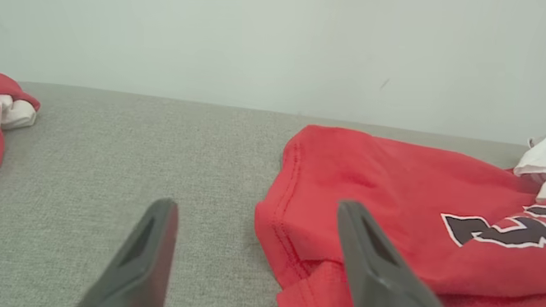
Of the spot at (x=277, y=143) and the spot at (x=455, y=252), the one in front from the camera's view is the spot at (x=455, y=252).
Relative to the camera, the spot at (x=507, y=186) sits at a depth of 361 mm.
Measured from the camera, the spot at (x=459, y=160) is 370 mm away.
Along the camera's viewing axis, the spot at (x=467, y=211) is 314 mm out.
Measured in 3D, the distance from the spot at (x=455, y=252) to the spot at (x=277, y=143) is 185 mm.
